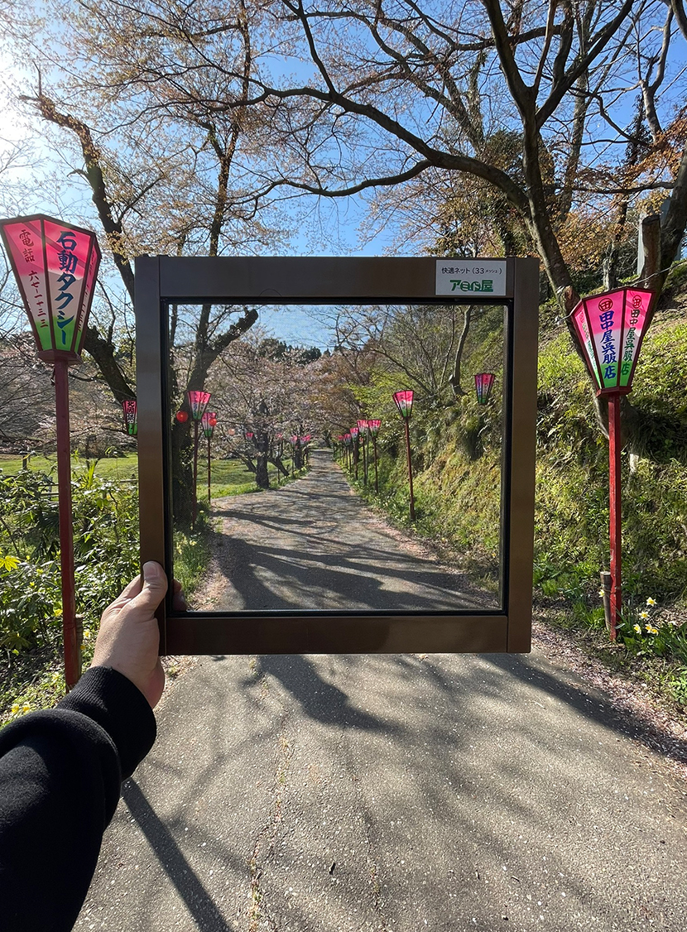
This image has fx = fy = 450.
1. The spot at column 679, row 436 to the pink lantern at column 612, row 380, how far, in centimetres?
approx 122 cm
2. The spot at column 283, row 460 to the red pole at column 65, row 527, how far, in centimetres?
approx 120 cm
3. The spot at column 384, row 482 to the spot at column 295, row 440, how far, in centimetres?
approx 44 cm
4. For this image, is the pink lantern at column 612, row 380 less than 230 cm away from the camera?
No
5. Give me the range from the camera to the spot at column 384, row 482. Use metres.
Roughly 1.96 m.
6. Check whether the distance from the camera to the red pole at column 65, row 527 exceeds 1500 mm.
Yes
